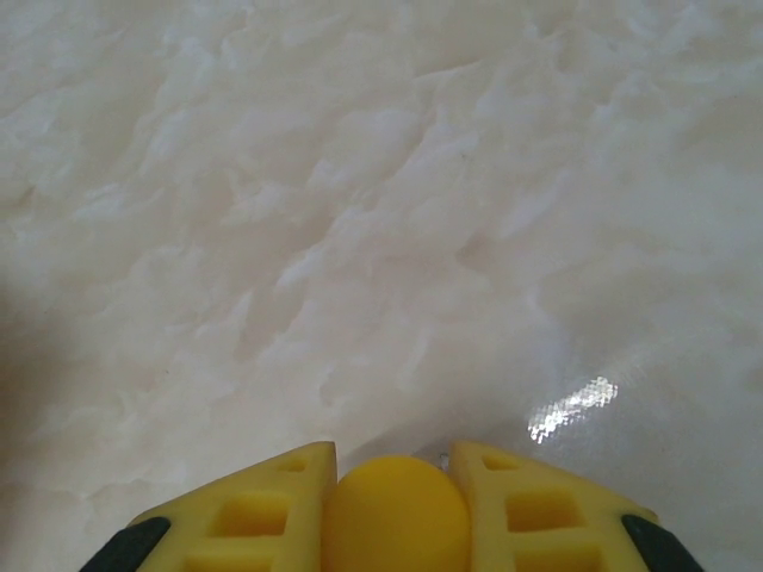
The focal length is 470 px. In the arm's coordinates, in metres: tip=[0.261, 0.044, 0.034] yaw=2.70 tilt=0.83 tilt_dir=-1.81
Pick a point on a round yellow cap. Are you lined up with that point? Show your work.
Round yellow cap: at (394, 518)
Going straight down, the gripper lands at: (384, 468)
Gap right in the image ≈ 0.005 m
Gap up in the image ≈ -0.008 m
Image right, in the arm's axes = (cos(yaw), sin(yaw)) = (cos(2.70), sin(2.70)) = (-0.904, 0.427)
Image up, in the arm's axes = (-sin(yaw), cos(yaw)) = (-0.427, -0.904)
Move = gap right × image right + gap up × image up = 0.005 × (-0.904, 0.427) + (-0.008) × (-0.427, -0.904) = (-0.001, 0.009) m
New position = tip + move = (0.261, 0.044) + (-0.001, 0.009) = (0.260, 0.053) m
Distance to move = √((-0.001)² + 0.009²) = 0.009 m
Lined up (within 0.02 m)? 0.009 < 0.02, so yes
